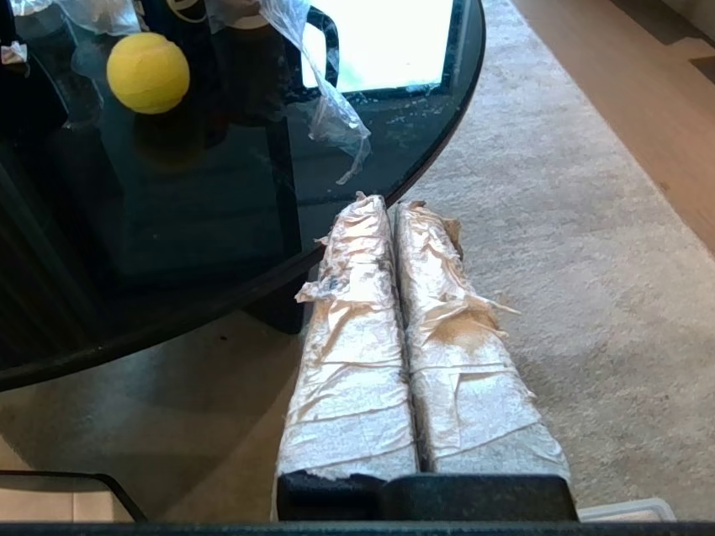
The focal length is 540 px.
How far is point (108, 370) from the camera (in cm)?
79.3
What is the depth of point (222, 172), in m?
0.42
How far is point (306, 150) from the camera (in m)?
0.44
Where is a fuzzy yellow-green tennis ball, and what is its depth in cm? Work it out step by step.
Location: (145, 64)
Opposite edges: (107, 73), (189, 73)
Size in pixels = 189 − 107 = 82 px
Physical size ≈ 6.5 cm
Distance = focal length × physical size ÷ size in pixels = 540 × 6.5 ÷ 82 = 42.8 cm
